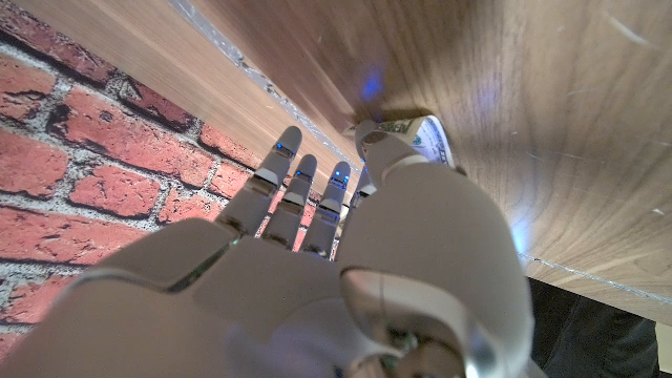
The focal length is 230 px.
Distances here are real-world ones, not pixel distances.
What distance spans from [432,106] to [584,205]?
0.120 meters

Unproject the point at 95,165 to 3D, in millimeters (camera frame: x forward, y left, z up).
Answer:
(291, 306, 37)

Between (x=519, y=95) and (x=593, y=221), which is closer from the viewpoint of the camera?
(x=519, y=95)

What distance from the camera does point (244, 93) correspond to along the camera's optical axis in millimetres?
206

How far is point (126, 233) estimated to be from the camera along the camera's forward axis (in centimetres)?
32.6

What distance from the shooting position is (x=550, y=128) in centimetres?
10.3

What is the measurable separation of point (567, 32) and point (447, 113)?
5.4 centimetres

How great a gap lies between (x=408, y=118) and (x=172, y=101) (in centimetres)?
34.6

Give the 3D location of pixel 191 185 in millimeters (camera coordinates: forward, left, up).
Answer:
(379, 241, 18)

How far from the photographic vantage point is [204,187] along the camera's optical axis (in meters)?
0.396

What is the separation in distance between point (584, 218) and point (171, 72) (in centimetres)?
36.7

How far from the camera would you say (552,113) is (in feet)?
0.313

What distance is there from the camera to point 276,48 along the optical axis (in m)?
0.130

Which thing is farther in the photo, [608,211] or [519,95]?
[608,211]

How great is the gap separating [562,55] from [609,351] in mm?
1045

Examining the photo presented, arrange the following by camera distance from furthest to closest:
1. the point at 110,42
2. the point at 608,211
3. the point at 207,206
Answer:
1. the point at 207,206
2. the point at 110,42
3. the point at 608,211

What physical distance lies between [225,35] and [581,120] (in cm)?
18.0

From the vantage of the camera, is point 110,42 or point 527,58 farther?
point 110,42

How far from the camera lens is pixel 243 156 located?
1.454 ft

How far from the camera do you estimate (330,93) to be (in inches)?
5.88

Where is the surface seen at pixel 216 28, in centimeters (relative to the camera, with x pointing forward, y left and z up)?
(13.5, 7.1, 9.0)

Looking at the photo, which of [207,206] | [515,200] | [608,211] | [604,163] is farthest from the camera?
[207,206]

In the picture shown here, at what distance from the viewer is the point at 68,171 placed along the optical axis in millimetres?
275
